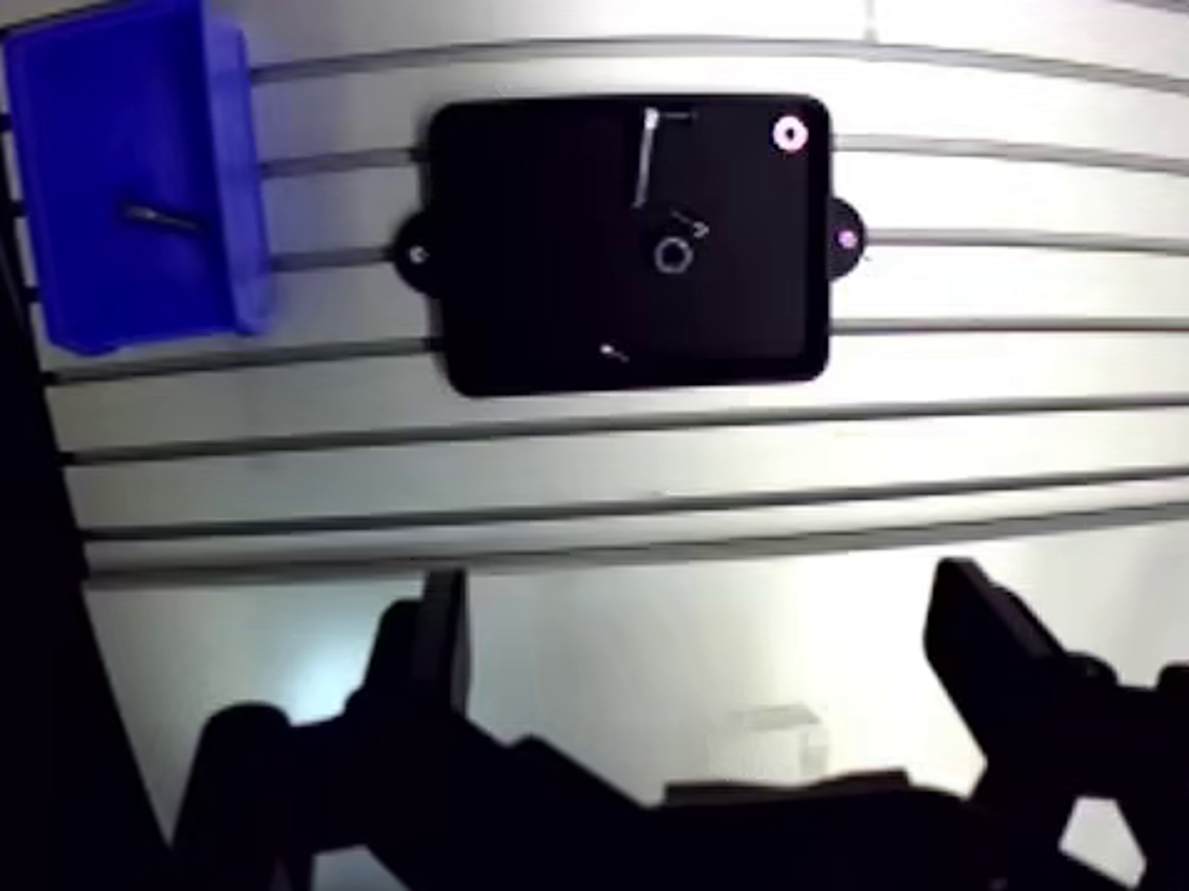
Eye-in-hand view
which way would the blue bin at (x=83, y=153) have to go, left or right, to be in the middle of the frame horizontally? right
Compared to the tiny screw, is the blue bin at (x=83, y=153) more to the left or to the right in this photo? left
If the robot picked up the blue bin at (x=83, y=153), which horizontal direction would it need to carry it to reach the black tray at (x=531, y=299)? right
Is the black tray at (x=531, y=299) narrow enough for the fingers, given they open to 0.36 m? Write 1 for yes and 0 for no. 1
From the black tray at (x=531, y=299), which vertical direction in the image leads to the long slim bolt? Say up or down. up
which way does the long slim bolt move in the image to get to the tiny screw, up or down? down
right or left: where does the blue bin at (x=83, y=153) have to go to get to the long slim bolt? right
